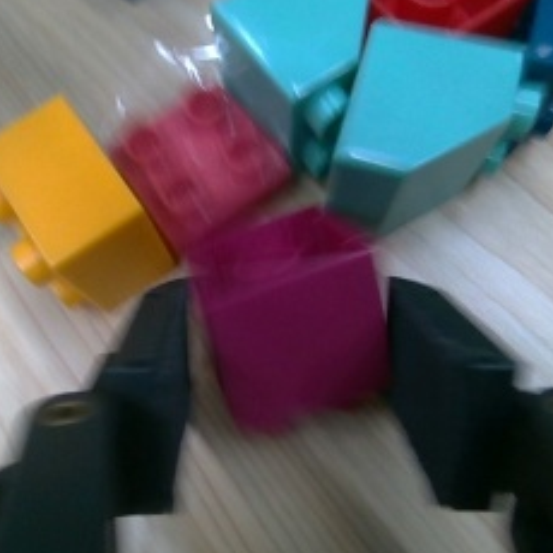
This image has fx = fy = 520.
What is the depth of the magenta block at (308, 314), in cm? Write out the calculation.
Physical span ~ 2.8 cm
Edges: (211, 343), (377, 295)
Apparent span = sqrt((377 - 211)**2 + (343 - 295)**2) = 173 px
Depth = focal length * physical span / apparent span = 520 * 2.8 / 173 = 8.4 cm
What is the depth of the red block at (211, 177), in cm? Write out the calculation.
Physical span ~ 2.9 cm
Edges: (167, 112), (237, 215)
Apparent span = sqrt((237 - 167)**2 + (215 - 112)**2) = 125 px
Depth = focal length * physical span / apparent span = 520 * 2.9 / 125 = 12.1 cm
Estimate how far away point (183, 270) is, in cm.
10.6
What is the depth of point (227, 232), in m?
0.118
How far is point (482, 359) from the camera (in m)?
0.068
